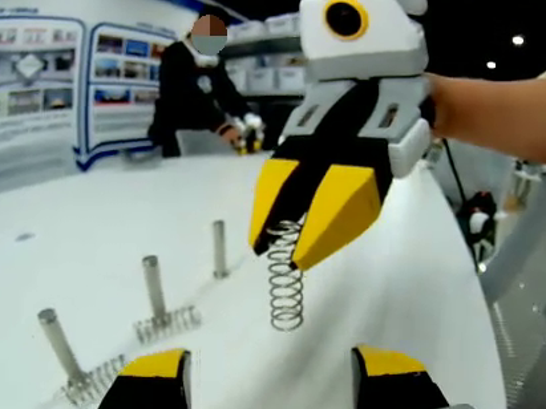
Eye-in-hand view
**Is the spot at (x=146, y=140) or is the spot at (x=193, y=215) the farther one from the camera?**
spot at (x=146, y=140)

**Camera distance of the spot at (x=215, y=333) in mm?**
193

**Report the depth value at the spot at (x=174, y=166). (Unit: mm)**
1029

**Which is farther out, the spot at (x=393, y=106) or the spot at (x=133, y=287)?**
spot at (x=133, y=287)

